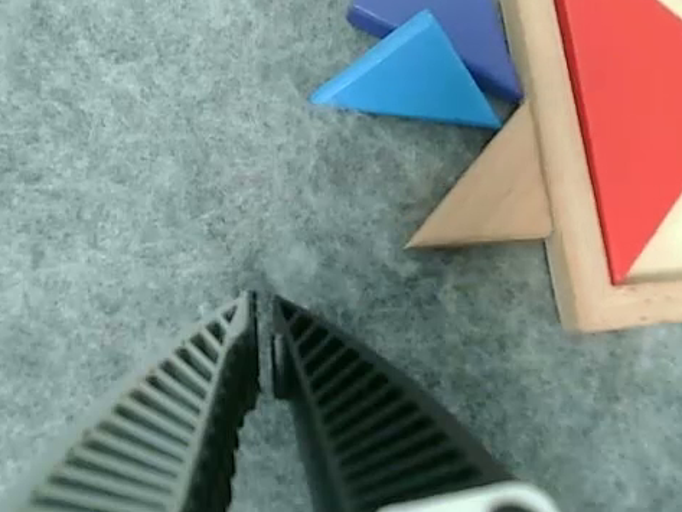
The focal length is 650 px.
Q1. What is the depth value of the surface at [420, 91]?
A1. 15.4 centimetres.

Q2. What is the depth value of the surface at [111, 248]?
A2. 14.4 centimetres.

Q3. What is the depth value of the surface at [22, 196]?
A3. 14.4 centimetres.

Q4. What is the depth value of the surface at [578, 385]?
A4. 14.8 centimetres.

